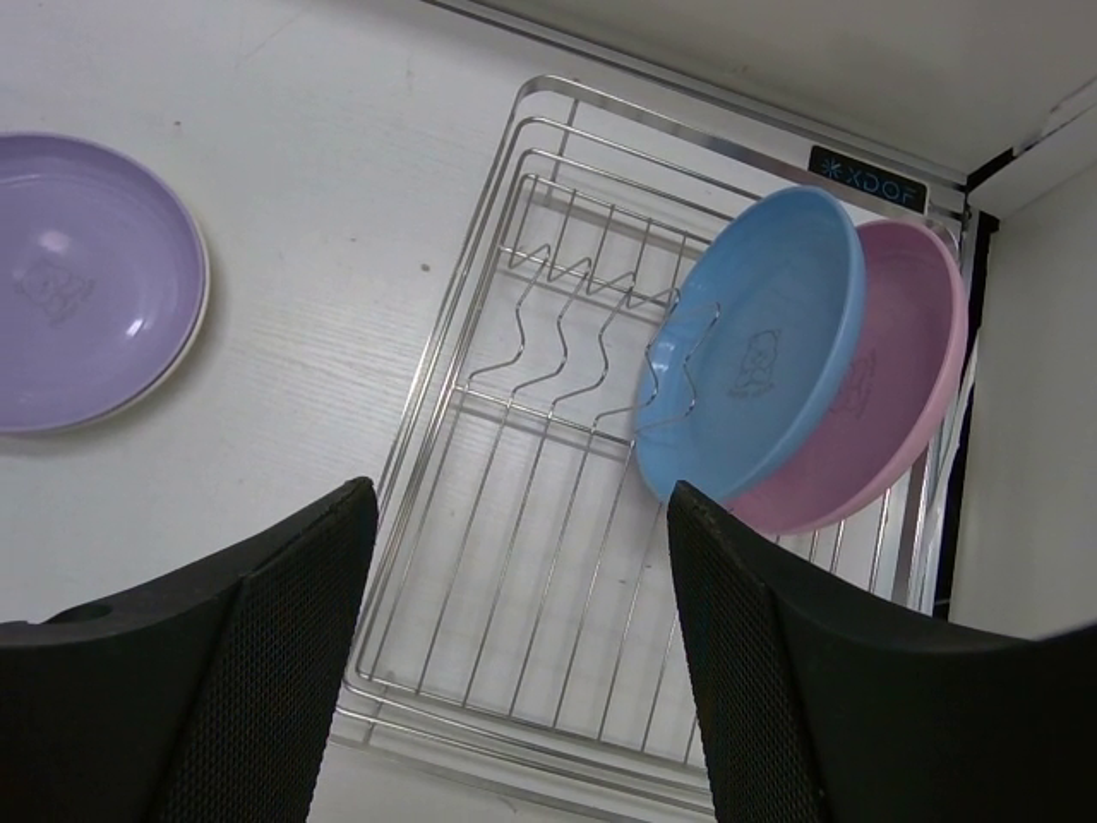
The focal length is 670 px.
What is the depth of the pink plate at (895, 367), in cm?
34.5
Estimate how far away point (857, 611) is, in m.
0.078
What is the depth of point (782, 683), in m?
0.077
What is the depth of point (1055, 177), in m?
0.553
